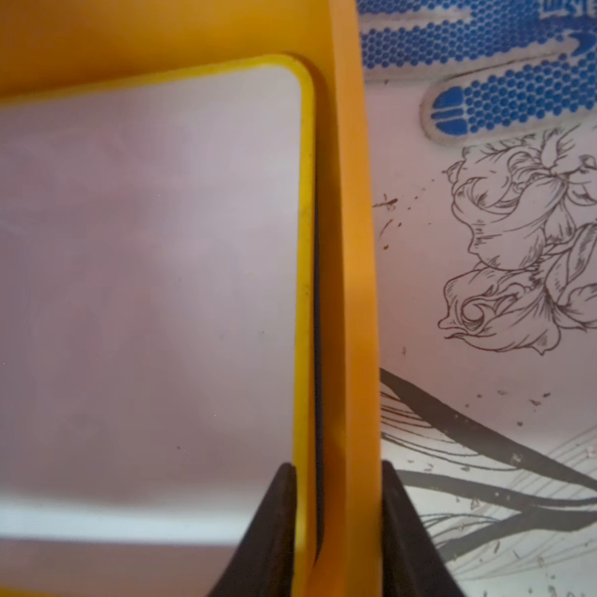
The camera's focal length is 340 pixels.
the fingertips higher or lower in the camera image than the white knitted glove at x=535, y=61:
lower
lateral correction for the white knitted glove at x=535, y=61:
right
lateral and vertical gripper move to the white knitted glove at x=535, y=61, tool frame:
9.0 cm right, then 10.7 cm up
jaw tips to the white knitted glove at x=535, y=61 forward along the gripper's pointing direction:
11.8 cm
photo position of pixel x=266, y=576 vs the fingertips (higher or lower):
lower
